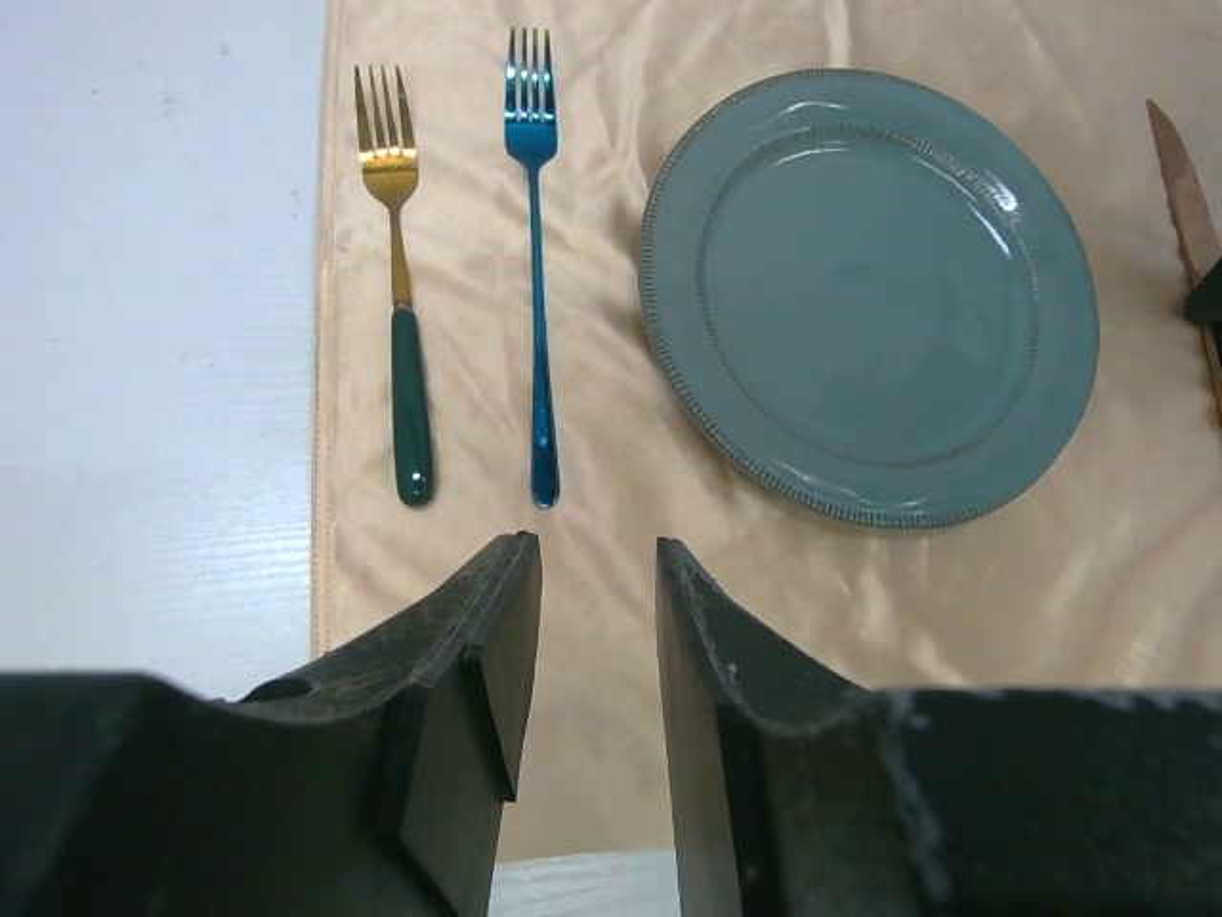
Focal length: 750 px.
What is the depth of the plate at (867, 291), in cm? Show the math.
Real size ≈ 21.7 cm
Opposite edges: (696, 125), (1043, 472)
Size in the image = √((1043 − 696)² + (472 − 125)²) = 491 px
Depth = focal length × real size ÷ size in the image = 750 × 21.7 ÷ 491 = 33.1 cm
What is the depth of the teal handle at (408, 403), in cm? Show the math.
Real size ≈ 8.1 cm
Opposite edges: (402, 309), (416, 506)
Size in the image = √((416 − 402)² + (506 − 309)²) = 197 px
Depth = focal length × real size ÷ size in the image = 750 × 8.1 ÷ 197 = 30.8 cm
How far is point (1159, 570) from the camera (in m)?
0.344
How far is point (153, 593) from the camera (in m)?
0.277
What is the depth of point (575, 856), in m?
0.282
